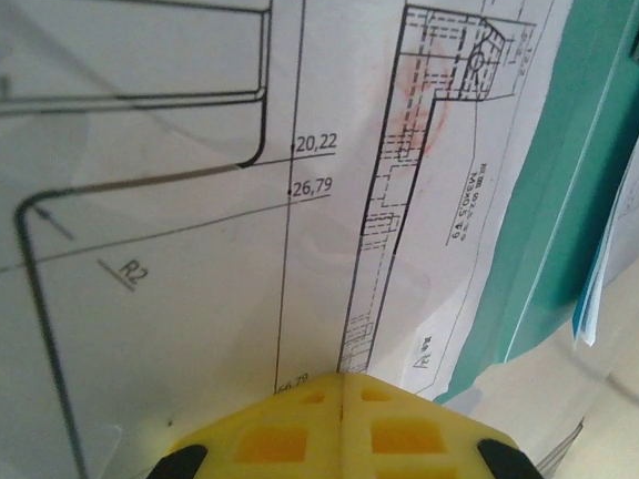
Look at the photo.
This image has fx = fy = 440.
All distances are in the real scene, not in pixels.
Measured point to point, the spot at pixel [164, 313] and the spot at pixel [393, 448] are 1.8 inches apart.
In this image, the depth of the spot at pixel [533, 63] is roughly 3.4 inches.
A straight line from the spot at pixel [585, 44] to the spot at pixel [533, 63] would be 1.0 inches long.
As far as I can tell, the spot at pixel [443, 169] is 3.2 inches from the camera.
